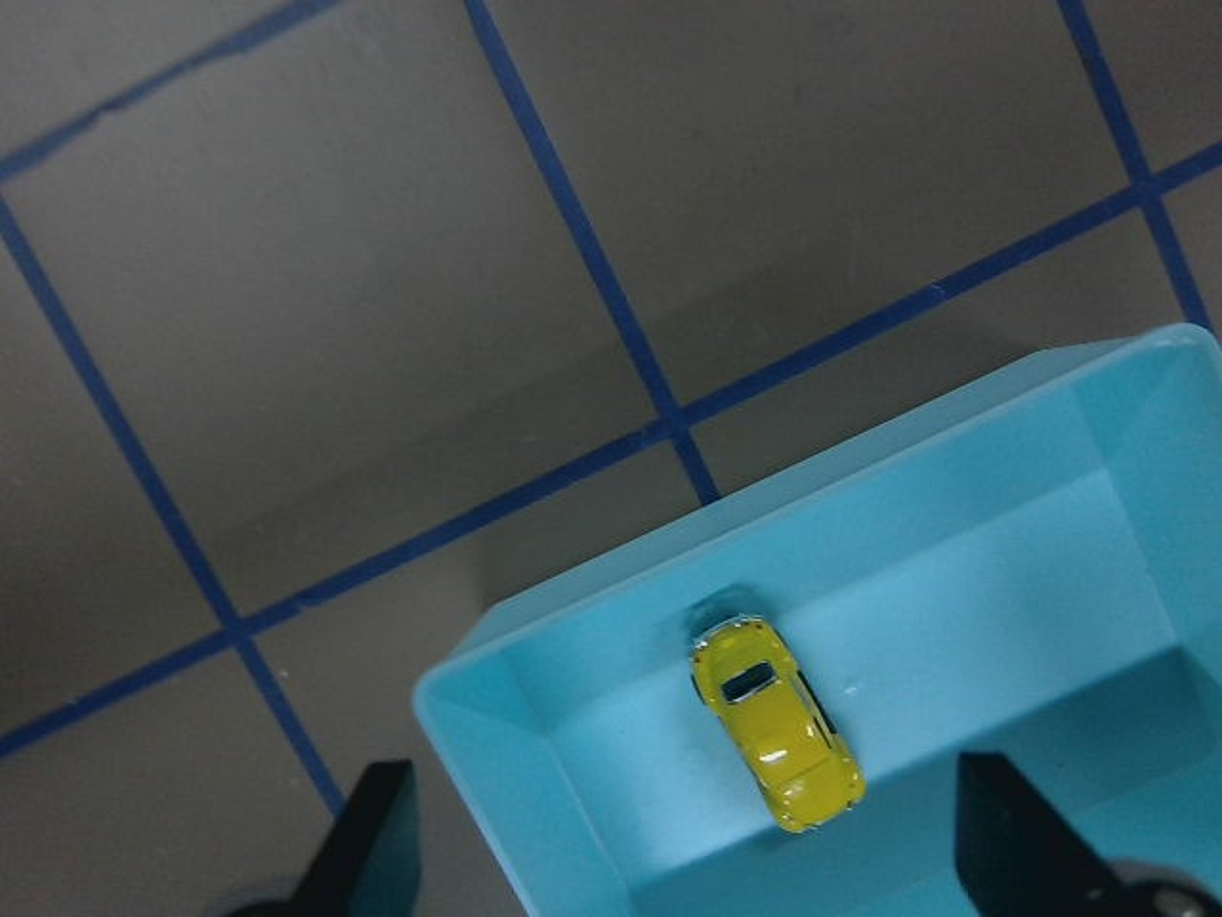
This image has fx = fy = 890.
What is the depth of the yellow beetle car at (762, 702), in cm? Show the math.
Physical size: about 10.3 cm
Opposite edges: (716, 627), (832, 816)
Size in pixels = sqrt((832 - 716)^2 + (816 - 627)^2) = 222 px
Distance from the camera = focal length * physical size / size in pixels = 890 * 10.3 / 222 = 41.3 cm
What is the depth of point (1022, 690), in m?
0.435
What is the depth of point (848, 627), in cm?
43.3
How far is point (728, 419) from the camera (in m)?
0.423
